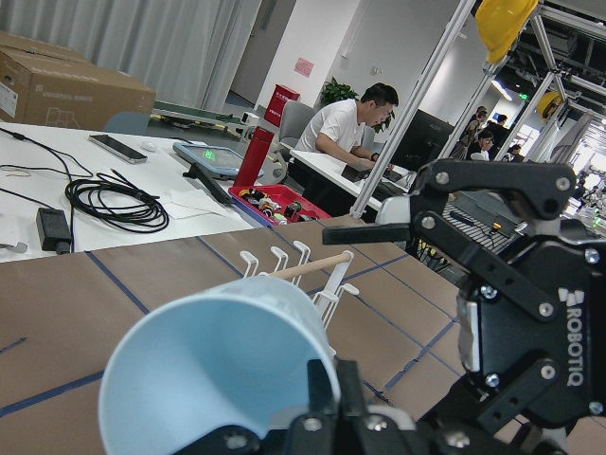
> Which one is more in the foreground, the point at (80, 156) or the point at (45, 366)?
the point at (45, 366)
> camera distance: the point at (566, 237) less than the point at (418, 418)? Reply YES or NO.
YES
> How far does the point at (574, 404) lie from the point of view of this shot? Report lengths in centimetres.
18.1 centimeters
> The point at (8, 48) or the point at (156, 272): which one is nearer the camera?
the point at (156, 272)
